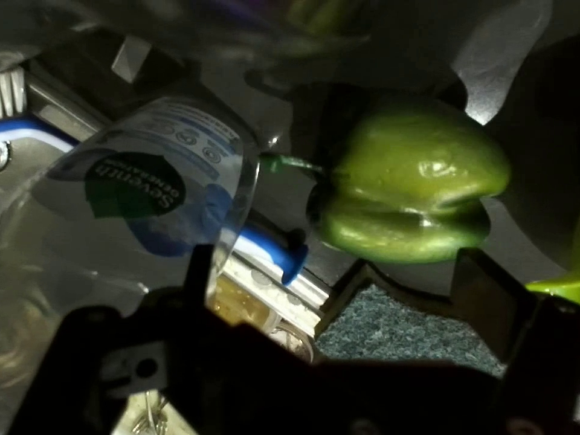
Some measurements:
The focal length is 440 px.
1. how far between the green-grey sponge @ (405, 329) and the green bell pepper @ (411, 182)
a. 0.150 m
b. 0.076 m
a
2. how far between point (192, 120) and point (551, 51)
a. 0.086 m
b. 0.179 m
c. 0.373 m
b
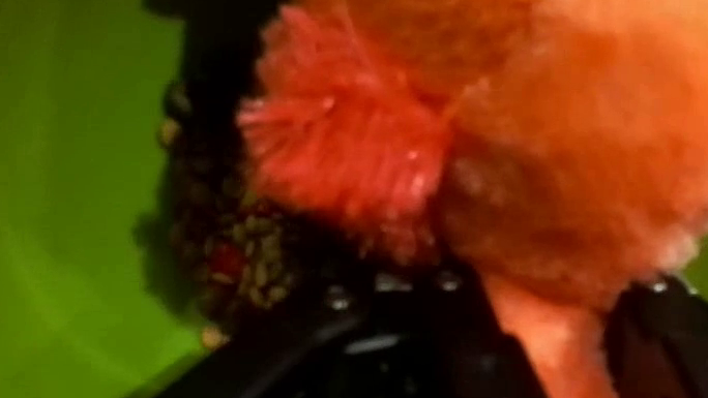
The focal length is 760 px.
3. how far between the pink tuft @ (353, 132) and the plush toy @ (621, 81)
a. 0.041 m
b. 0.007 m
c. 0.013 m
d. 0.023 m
a
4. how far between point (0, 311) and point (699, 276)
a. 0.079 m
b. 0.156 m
b
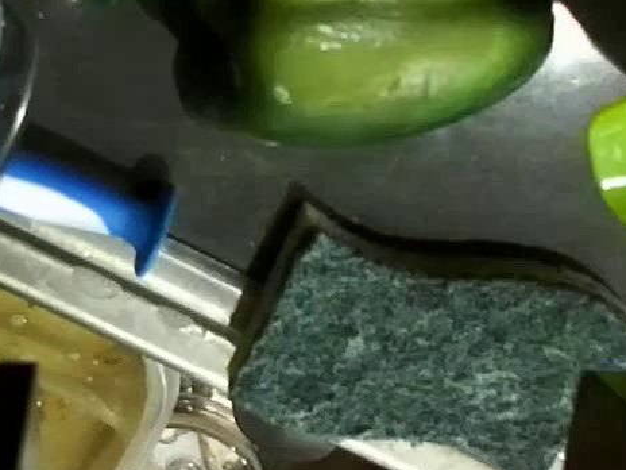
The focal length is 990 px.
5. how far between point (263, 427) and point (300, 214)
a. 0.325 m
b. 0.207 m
b
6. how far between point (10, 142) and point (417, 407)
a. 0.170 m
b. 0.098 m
a
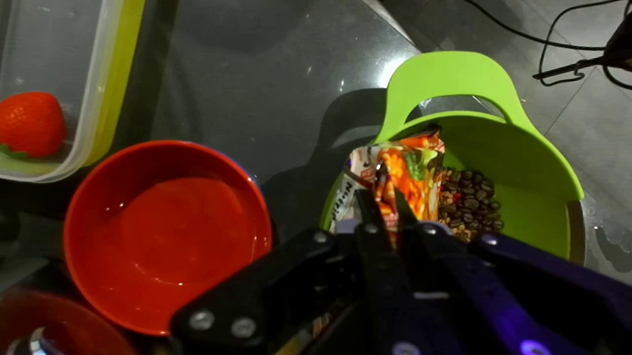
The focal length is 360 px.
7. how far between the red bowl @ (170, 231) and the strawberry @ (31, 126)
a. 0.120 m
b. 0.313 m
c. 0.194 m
a
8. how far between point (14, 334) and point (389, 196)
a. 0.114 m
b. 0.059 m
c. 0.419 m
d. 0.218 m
d
